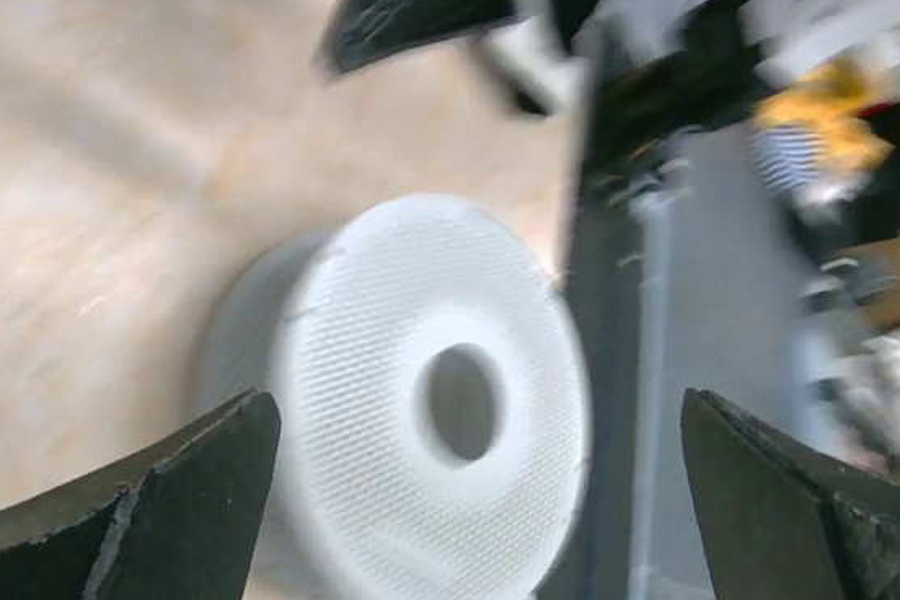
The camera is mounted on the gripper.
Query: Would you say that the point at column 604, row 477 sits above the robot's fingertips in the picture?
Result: No.
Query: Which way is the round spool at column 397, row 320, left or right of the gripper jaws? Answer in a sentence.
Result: To bring the tool in line with the round spool at column 397, row 320, nudge it left.
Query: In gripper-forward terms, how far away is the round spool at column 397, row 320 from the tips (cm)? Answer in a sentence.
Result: For the fingertips to be even with the round spool at column 397, row 320, the arm must advance 11.5 cm.
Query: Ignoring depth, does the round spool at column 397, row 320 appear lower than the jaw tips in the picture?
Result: No.
